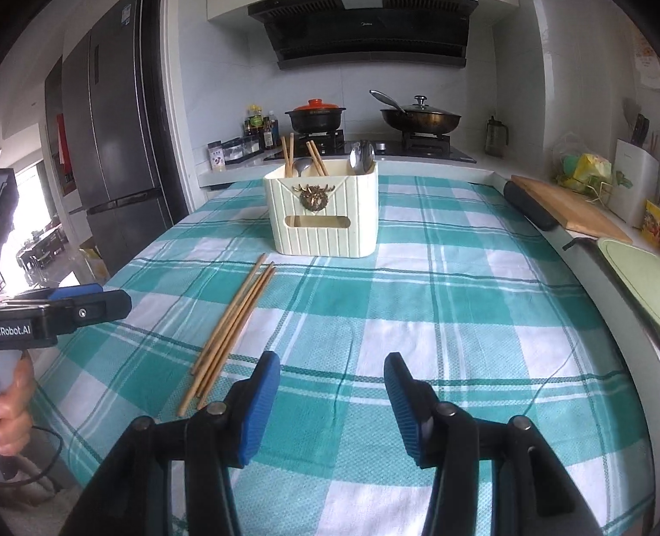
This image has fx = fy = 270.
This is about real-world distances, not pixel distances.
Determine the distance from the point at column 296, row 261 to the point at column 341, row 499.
32.2 cm.
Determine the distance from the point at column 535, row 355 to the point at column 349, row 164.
39.6 cm.
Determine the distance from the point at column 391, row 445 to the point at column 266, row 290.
24.5 cm.
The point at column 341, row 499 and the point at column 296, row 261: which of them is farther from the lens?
The point at column 296, row 261.
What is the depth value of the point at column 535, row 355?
20.8 cm.
